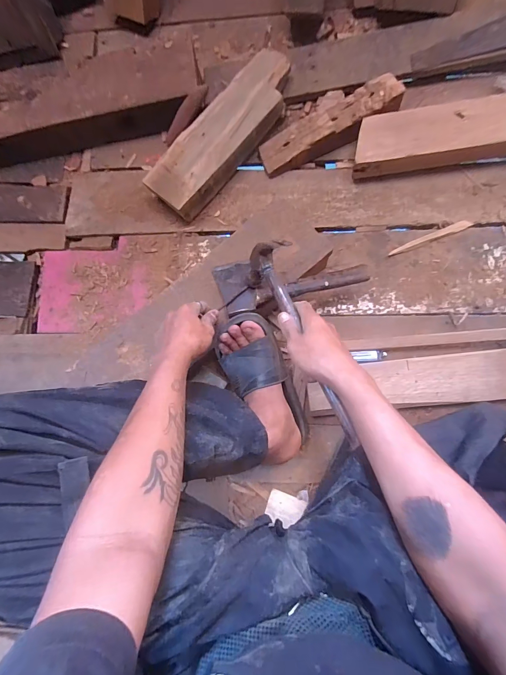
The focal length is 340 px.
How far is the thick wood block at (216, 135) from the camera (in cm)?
69.5
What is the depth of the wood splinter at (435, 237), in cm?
67.2
